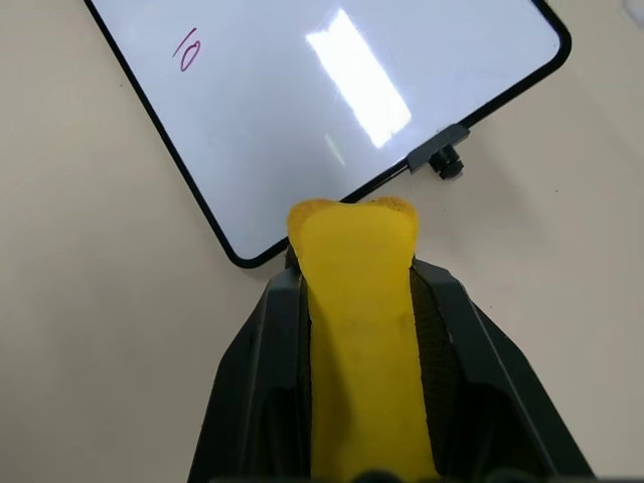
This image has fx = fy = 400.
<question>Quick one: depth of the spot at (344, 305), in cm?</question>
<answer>Depth: 8.1 cm.</answer>
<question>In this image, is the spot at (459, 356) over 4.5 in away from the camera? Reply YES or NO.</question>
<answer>NO.</answer>
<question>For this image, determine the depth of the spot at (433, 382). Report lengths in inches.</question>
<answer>The depth is 2.8 in.</answer>
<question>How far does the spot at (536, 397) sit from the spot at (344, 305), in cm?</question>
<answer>They're about 3.7 cm apart.</answer>
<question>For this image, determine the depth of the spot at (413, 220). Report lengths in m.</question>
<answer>About 0.094 m.</answer>
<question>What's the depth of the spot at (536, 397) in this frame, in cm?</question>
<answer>6.0 cm, roughly.</answer>
